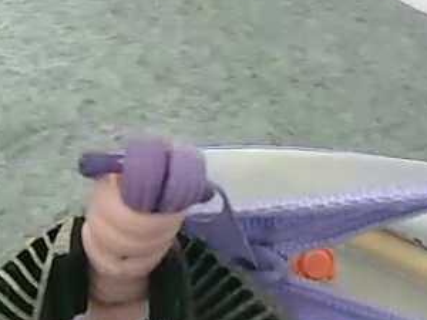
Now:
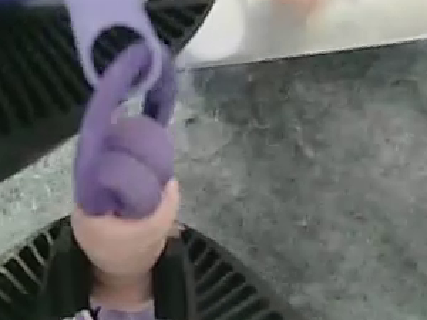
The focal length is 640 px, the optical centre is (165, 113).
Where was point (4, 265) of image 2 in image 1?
on the gripper
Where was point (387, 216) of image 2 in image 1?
out of view
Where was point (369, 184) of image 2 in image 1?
out of view
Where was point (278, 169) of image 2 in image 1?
out of view
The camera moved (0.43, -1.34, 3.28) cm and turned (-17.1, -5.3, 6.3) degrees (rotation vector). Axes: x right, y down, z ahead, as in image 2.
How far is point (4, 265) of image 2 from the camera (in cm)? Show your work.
Same point in image 1: it moves with the camera, so can't triangulate
Depth by eye: about 11.2 cm
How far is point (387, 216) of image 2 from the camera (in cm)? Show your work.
Same point in image 1: out of view, so can't triangulate
Depth by eye: about 22.8 cm
